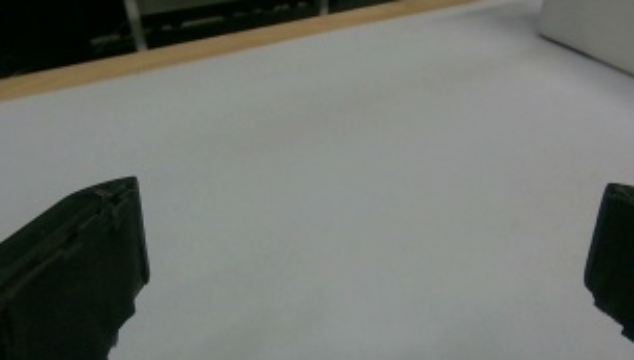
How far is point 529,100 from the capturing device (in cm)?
36.5

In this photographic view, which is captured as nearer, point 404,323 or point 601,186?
point 404,323

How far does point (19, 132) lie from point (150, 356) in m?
0.23

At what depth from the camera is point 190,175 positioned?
289 mm

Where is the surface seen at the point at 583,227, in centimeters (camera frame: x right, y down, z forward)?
(15.0, 2.7, 25.1)

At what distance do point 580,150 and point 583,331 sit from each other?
0.15 meters

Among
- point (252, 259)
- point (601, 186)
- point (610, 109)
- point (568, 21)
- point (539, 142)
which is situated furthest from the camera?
point (568, 21)

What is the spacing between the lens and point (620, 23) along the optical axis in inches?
15.34

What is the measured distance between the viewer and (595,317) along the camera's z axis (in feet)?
0.68

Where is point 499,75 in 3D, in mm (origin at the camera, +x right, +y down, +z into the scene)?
(164, -93, 401)

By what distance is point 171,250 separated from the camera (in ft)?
0.79

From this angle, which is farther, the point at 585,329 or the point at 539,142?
the point at 539,142

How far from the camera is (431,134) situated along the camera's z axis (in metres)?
0.33

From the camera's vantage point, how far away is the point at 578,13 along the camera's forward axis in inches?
16.55

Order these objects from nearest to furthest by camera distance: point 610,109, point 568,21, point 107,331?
point 107,331 → point 610,109 → point 568,21

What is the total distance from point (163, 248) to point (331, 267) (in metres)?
0.09

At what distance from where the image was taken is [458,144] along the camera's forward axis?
0.32m

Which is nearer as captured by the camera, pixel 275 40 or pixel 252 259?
pixel 252 259

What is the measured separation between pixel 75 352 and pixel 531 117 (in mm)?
349

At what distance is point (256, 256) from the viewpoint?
23.6 cm

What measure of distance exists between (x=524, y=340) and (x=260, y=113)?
0.24 m

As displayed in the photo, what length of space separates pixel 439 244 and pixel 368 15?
16.26 inches

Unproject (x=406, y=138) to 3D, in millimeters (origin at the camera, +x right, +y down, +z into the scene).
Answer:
(64, -30, 322)
